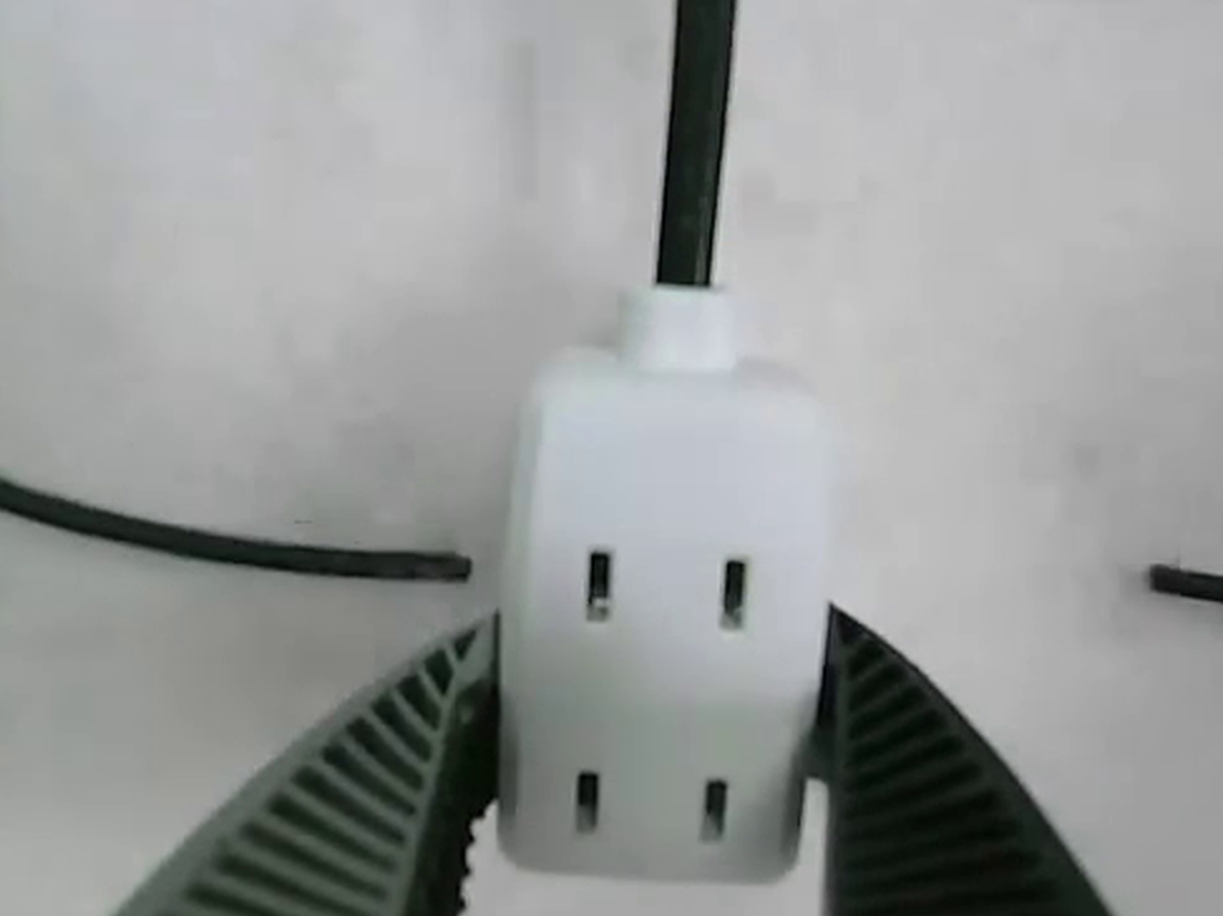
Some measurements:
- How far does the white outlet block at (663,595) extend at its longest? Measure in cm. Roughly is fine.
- I'd put the white outlet block at (663,595) at 6 cm.
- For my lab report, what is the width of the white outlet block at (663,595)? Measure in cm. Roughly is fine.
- 3 cm, roughly.
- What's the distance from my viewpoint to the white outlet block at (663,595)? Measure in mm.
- Depth: 104 mm.
